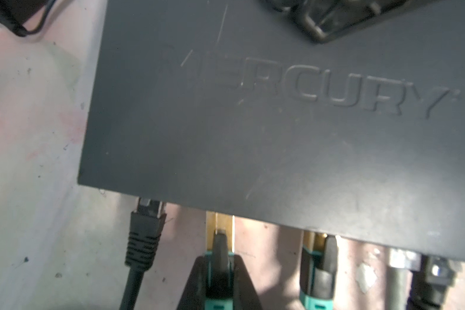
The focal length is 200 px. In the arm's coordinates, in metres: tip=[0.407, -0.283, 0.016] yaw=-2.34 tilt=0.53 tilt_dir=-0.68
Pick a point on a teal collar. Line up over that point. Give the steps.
Teal collar: pixel (228, 261)
Going straight down, the gripper lands at: (216, 261)
Gap right in the picture: about 0.005 m
Gap up in the picture: about 0.006 m
Picture right, in the arm's axes = (cos(yaw), sin(yaw)) = (cos(-2.34), sin(-2.34)) = (-0.696, -0.718)
Picture up, in the arm's axes = (-sin(yaw), cos(yaw)) = (0.718, -0.696)
Move = gap right * picture right + gap up * picture up = 0.005 * (-0.696, -0.718) + 0.006 * (0.718, -0.696) = (0.001, -0.008) m
New position = tip + move = (0.407, -0.283) + (0.001, -0.008) = (0.408, -0.291) m
Distance to move = sqrt(0.001^2 + (-0.008)^2) = 0.008 m
Lined up to begin with (within 0.02 m)? 0.008 < 0.02, so yes
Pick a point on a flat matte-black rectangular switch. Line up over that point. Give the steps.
Flat matte-black rectangular switch: pixel (278, 139)
Going straight down, the gripper lands at: (216, 261)
Gap right in the picture: about 0.024 m
Gap up in the picture: about 0.051 m
Picture right, in the arm's axes = (cos(yaw), sin(yaw)) = (cos(-2.34), sin(-2.34)) = (-0.696, -0.718)
Picture up, in the arm's axes = (-sin(yaw), cos(yaw)) = (0.718, -0.696)
Move = gap right * picture right + gap up * picture up = 0.024 * (-0.696, -0.718) + 0.051 * (0.718, -0.696) = (0.020, -0.053) m
New position = tip + move = (0.407, -0.283) + (0.020, -0.053) = (0.427, -0.336) m
Distance to move = sqrt(0.020^2 + (-0.053)^2) = 0.057 m
Lined up to begin with (within 0.02 m)? 0.057 >= 0.02, so no
